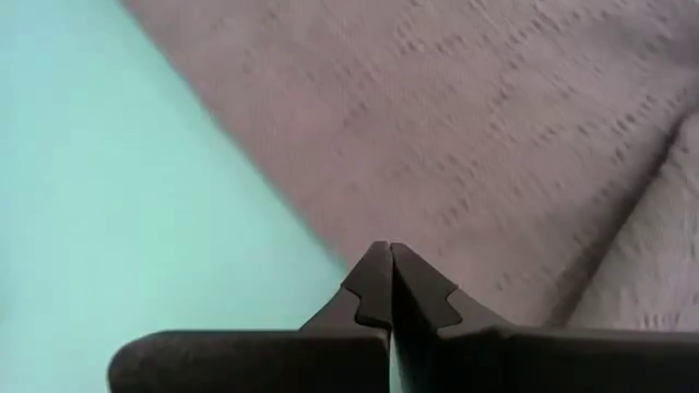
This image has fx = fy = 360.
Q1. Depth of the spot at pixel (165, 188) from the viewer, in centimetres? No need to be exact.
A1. 20 centimetres

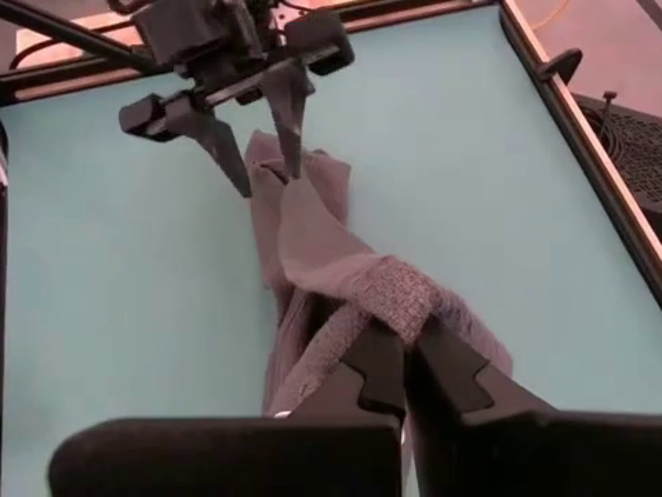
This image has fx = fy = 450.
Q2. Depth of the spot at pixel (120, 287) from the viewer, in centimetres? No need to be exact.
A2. 53 centimetres

